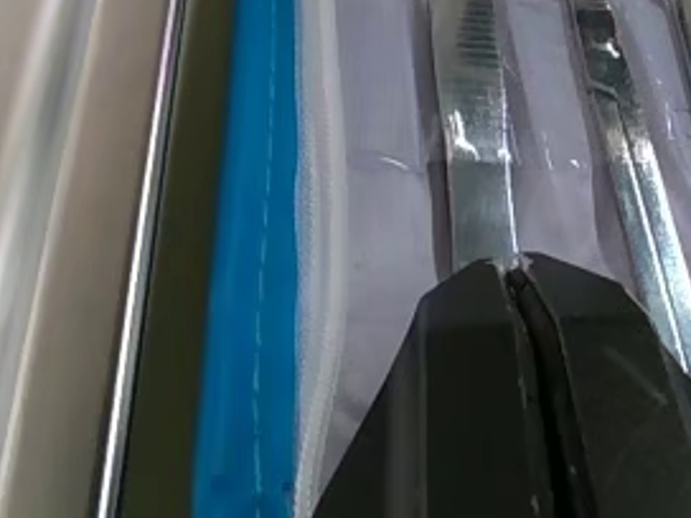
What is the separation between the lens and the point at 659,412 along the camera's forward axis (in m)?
0.068

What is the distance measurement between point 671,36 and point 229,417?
8.7 cm

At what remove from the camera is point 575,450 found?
65 millimetres

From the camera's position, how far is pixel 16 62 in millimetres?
162

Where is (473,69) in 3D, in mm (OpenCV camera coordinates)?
(18, -27, 141)

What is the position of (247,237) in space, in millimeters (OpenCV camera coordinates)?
(-12, -3, 124)

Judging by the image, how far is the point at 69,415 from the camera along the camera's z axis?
0.116 m

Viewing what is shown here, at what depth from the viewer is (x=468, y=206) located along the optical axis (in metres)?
0.127

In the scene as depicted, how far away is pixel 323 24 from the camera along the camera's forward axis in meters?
0.136

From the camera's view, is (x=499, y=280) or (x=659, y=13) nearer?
(x=499, y=280)

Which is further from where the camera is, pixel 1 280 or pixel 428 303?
pixel 1 280

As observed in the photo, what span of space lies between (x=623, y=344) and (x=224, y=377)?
55 millimetres

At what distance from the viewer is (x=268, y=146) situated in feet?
0.430

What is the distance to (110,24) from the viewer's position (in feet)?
0.485

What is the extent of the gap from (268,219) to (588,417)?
0.215 feet

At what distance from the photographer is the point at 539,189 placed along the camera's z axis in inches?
5.06

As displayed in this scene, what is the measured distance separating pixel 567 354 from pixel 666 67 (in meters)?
0.085

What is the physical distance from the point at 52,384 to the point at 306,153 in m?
0.041

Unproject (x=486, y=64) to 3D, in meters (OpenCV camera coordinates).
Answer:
(0.020, -0.028, 0.141)

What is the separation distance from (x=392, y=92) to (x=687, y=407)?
0.263 feet
